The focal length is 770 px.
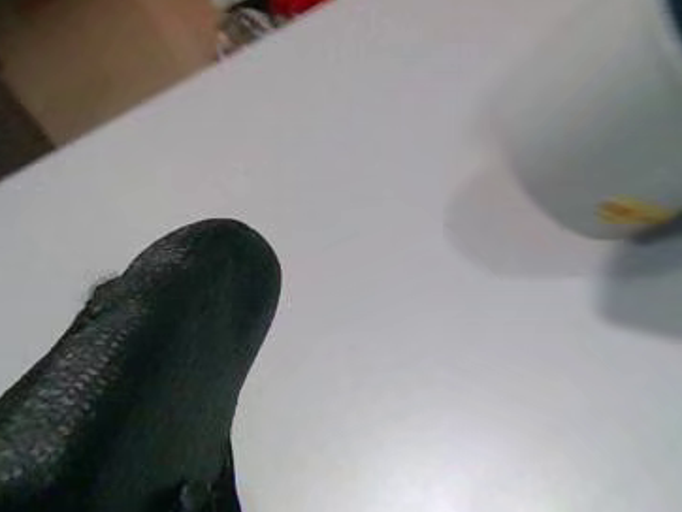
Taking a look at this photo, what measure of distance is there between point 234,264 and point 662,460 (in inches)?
6.64

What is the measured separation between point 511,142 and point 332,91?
0.726 feet

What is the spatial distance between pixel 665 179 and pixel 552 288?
6.3 centimetres

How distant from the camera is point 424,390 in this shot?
26.7 cm

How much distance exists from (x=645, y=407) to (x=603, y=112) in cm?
9.1

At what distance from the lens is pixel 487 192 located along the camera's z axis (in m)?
0.332

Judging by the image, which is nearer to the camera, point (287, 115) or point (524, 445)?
point (524, 445)

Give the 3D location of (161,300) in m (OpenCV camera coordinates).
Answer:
(-0.017, 0.004, 0.077)

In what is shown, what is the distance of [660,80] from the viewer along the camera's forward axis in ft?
0.680

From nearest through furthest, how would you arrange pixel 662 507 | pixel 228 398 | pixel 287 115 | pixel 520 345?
pixel 228 398 → pixel 662 507 → pixel 520 345 → pixel 287 115

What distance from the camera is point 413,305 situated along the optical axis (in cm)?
29.9

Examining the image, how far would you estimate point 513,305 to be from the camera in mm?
277

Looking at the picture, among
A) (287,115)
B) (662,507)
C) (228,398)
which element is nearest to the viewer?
(228,398)

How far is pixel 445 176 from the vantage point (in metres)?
0.354

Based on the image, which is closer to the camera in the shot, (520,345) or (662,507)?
(662,507)

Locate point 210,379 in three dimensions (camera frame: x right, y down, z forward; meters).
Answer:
(-0.013, 0.012, 0.082)

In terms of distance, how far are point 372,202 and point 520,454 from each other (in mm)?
162

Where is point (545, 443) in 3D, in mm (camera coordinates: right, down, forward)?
(62, 57, 230)

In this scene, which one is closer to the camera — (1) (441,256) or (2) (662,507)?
(2) (662,507)

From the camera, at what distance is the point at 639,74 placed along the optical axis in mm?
212

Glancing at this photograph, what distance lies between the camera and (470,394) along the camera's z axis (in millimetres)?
257

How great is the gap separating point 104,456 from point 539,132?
215 mm

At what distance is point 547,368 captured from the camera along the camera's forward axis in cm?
25.1
